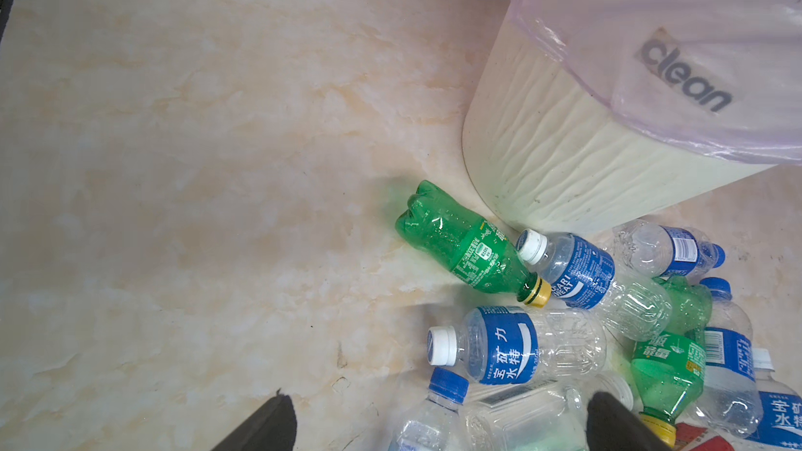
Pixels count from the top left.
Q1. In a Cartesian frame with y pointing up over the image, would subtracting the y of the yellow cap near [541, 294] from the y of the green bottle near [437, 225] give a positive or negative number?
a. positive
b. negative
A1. a. positive

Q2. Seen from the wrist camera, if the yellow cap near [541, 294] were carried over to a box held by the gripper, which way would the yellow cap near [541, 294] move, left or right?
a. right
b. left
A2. b. left

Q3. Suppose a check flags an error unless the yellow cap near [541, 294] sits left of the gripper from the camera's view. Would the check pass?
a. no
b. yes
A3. a. no

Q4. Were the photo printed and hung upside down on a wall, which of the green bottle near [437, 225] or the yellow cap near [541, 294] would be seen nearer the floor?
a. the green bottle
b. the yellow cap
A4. a. the green bottle

